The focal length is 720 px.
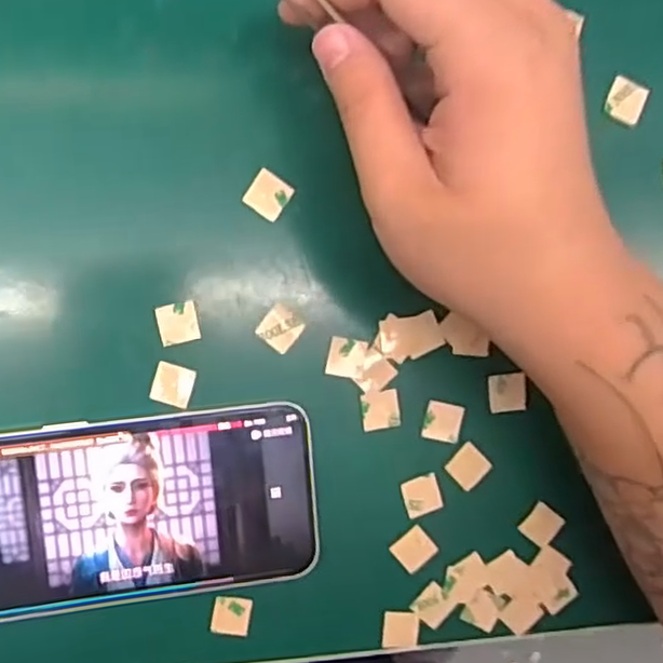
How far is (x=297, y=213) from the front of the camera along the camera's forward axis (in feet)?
0.948

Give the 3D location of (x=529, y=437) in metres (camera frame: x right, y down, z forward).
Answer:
(0.078, 0.046, 0.325)

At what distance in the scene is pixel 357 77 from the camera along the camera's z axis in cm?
24.2

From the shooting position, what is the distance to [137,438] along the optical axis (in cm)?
26.1

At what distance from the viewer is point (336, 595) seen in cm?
30.0

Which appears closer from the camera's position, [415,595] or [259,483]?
[259,483]

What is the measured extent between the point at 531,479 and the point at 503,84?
0.564 ft

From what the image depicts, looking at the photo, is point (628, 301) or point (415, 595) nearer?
point (628, 301)

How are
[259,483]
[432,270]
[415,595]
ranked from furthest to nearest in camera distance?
[415,595]
[259,483]
[432,270]

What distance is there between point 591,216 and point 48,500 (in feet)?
0.689

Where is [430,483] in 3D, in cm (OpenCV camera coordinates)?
(3.7, 6.3, 30.9)

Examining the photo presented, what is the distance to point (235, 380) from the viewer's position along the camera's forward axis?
28.1cm

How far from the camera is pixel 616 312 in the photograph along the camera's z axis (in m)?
0.258

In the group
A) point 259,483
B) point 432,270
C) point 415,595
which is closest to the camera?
point 432,270

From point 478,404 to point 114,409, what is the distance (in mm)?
150

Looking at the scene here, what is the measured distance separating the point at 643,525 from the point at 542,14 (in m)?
0.182

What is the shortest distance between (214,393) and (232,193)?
7.7 centimetres

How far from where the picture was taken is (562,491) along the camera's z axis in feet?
1.085

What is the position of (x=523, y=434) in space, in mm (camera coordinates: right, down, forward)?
(75, 44, 323)

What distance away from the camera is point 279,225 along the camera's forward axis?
28.6 centimetres

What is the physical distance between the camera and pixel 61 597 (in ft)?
0.823

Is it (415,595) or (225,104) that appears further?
(415,595)

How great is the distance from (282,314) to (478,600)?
150mm
